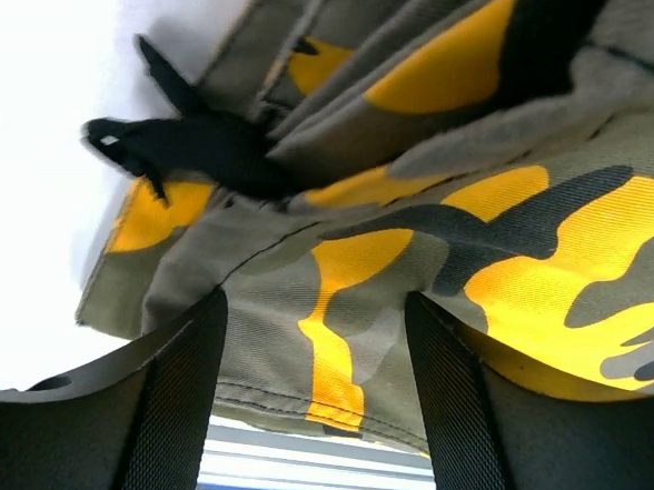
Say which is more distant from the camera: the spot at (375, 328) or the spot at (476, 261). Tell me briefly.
The farther one is the spot at (375, 328).

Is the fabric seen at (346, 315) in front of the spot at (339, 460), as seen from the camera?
yes

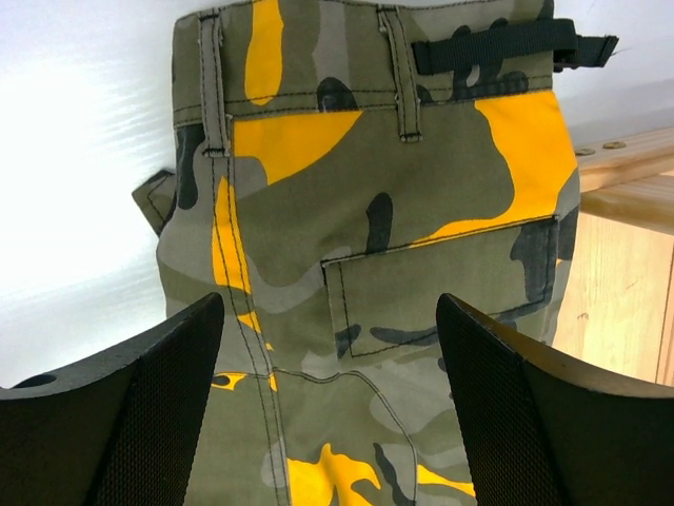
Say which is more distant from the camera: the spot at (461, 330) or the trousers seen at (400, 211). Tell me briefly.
The farther one is the trousers seen at (400, 211).

